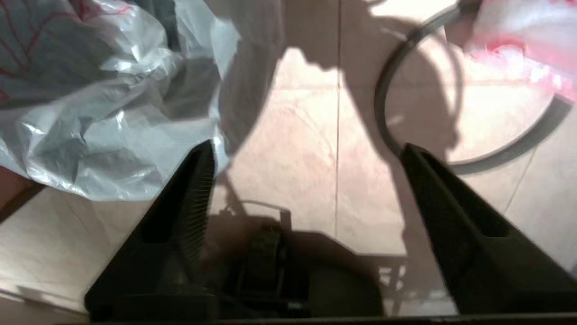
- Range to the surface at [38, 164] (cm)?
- 20.1cm.
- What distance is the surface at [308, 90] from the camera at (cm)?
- It's roughly 42.6cm from the lens.
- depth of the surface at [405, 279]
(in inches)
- Maybe 25.7in.
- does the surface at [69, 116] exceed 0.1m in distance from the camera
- yes
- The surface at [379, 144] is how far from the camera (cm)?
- Around 46.3cm.
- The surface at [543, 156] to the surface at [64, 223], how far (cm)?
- Looks like 100.1cm.
